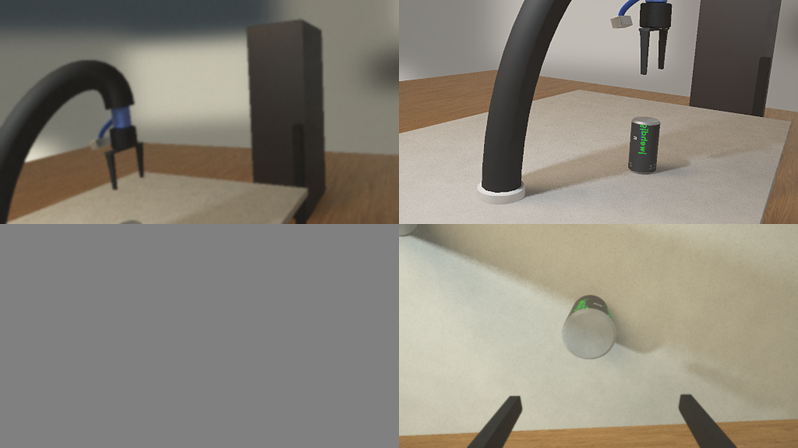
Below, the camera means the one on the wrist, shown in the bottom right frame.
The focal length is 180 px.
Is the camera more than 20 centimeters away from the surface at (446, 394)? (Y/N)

Y

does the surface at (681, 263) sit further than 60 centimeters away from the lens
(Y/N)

N

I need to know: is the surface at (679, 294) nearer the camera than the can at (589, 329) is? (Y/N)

N

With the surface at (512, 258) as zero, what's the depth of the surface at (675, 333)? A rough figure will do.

5 centimeters

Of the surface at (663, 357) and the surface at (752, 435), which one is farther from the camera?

the surface at (752, 435)

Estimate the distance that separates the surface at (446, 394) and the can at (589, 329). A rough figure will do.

38 centimeters

